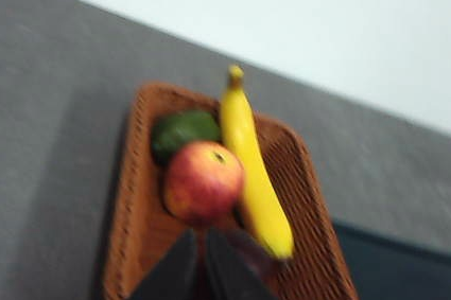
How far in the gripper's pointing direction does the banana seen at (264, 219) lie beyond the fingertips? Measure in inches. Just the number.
10
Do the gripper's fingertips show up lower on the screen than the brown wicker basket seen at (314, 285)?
no
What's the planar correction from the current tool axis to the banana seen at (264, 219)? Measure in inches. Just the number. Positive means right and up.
2, -6
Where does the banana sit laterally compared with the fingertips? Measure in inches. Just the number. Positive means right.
2
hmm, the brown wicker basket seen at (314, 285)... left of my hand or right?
right
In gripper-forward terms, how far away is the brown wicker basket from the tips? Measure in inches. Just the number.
9
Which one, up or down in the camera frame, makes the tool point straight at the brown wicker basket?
down
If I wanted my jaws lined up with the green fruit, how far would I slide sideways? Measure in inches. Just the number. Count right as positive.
-1
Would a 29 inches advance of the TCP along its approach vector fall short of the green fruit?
no
